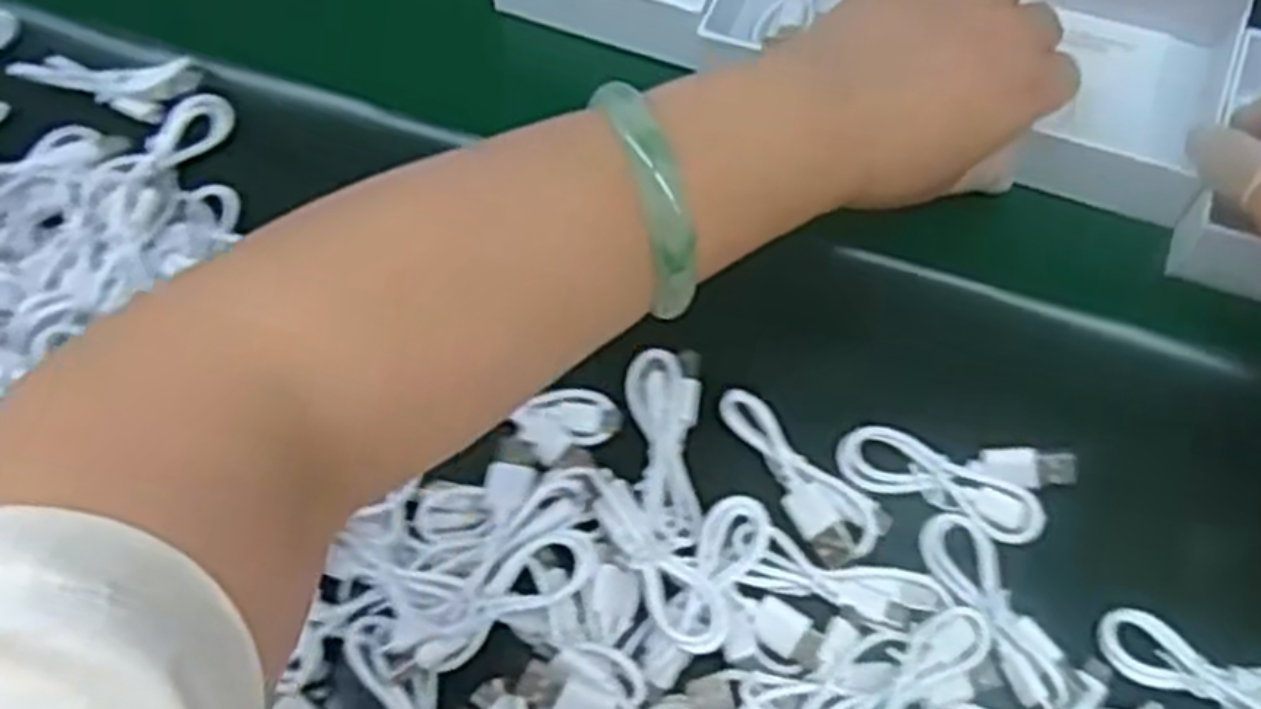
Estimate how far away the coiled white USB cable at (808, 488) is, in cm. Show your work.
Endpoints: (718, 406), (874, 546)
True size ≈ 7.1 cm
Size in the image = sqrt((874 - 718)^2 + (546 - 406)^2) = 210 px
Focal length ≈ 1130 px
Depth = focal length * true size / size in the image = 1130 * 7.1 / 210 = 38.2 cm
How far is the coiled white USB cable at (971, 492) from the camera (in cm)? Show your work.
Endpoints: (837, 448), (1072, 481)
True size ≈ 8.1 cm
Size in the image = sqrt((1072 - 837)^2 + (481 - 448)^2) = 237 px
Depth = focal length * true size / size in the image = 1130 * 8.1 / 237 = 38.6 cm
